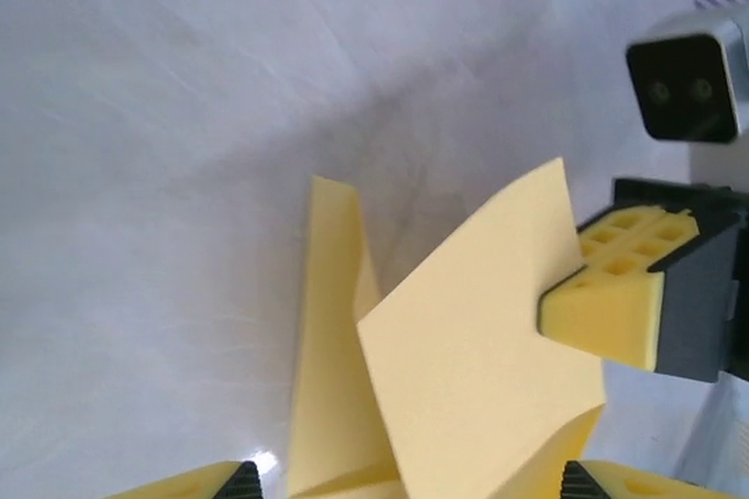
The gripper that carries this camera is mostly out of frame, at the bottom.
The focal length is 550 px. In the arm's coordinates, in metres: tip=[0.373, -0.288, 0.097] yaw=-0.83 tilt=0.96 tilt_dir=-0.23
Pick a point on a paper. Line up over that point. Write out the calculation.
Paper: pixel (439, 415)
Going straight down, the gripper lands at: (184, 424)
Error right in the picture ≈ 0.059 m
Error up in the picture ≈ -0.002 m
Picture right, in the arm's axes = (cos(yaw), sin(yaw)) = (cos(-0.83), sin(-0.83)) = (0.675, -0.738)
Picture up, in the arm's axes = (-sin(yaw), cos(yaw)) = (0.738, 0.675)
Move = error right × picture right + error up × picture up = 0.059 × (0.675, -0.738) + (-0.002) × (0.738, 0.675) = (0.038, -0.045) m
New position = tip + move = (0.373, -0.288) + (0.038, -0.045) = (0.411, -0.333) m
Distance to move = √(0.038² + (-0.045)²) = 0.059 m
Lined up before moving (within 0.02 m)? 0.059 ≥ 0.02, so no
